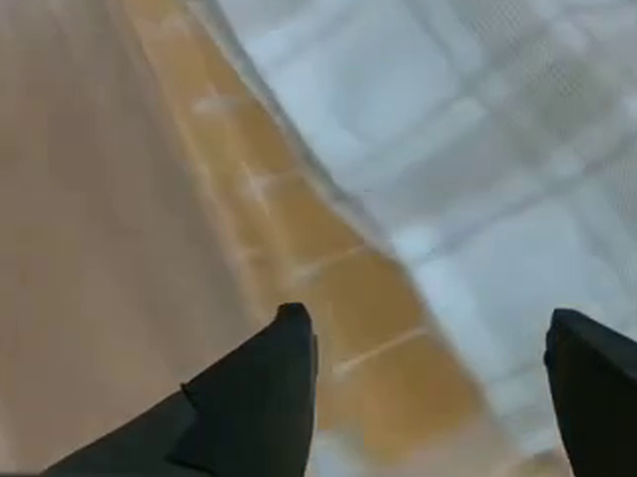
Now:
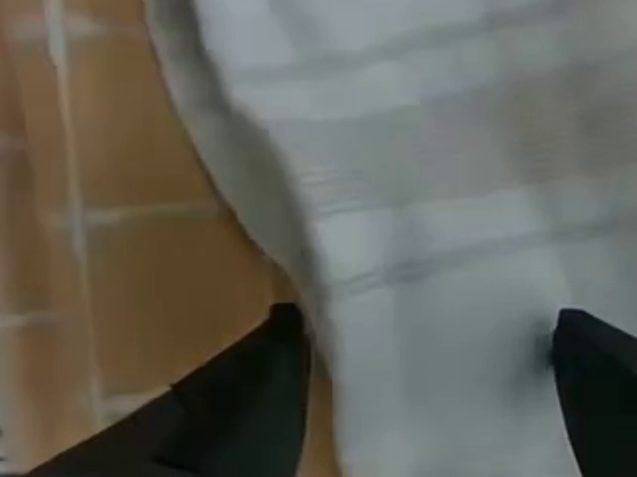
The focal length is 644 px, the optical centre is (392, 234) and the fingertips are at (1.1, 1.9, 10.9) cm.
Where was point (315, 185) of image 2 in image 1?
[388, 219]
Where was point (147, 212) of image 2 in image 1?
[333, 260]
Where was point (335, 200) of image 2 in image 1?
[401, 223]
